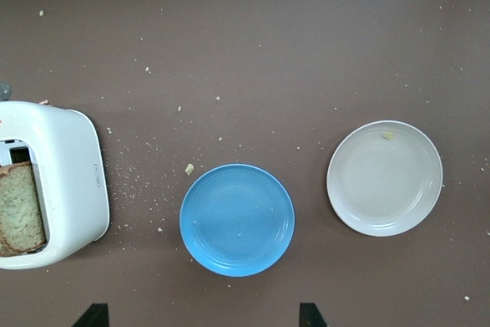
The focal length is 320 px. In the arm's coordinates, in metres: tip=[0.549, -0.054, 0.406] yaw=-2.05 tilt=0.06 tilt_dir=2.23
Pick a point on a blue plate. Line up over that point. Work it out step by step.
Blue plate: pixel (236, 212)
Where the gripper would land: (225, 190)
Offset right in the picture ≈ 0.019 m
Offset up in the picture ≈ -0.040 m
Picture right, in the arm's axes = (cos(yaw), sin(yaw)) = (cos(-2.05), sin(-2.05)) = (-0.461, -0.887)
Picture up, in the arm's axes = (-sin(yaw), cos(yaw)) = (0.887, -0.461)
Move = offset right × picture right + offset up × picture up = 0.019 × (-0.461, -0.887) + (-0.040) × (0.887, -0.461) = (-0.044, 0.002) m
Target = tip + move = (0.549, -0.054) + (-0.044, 0.002) = (0.505, -0.052) m
Distance to move = √((-0.044)² + 0.002²) = 0.044 m
Lined up before the move (within 0.02 m)? 0.044 ≥ 0.02, so no
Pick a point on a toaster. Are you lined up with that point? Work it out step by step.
Toaster: pixel (1, 133)
Where the gripper would land: (225, 190)
Offset right in the picture ≈ -0.279 m
Offset up in the picture ≈ 0.101 m
Picture right, in the arm's axes = (cos(yaw), sin(yaw)) = (cos(-2.05), sin(-2.05)) = (-0.461, -0.887)
Picture up, in the arm's axes = (-sin(yaw), cos(yaw)) = (0.887, -0.461)
Move = offset right × picture right + offset up × picture up = -0.279 × (-0.461, -0.887) + 0.101 × (0.887, -0.461) = (0.218, 0.201) m
Target = tip + move = (0.549, -0.054) + (0.218, 0.201) = (0.767, 0.147) m
Distance to move = √(0.218² + 0.201²) = 0.297 m
Lined up (within 0.02 m)? 0.297 ≥ 0.02, so no
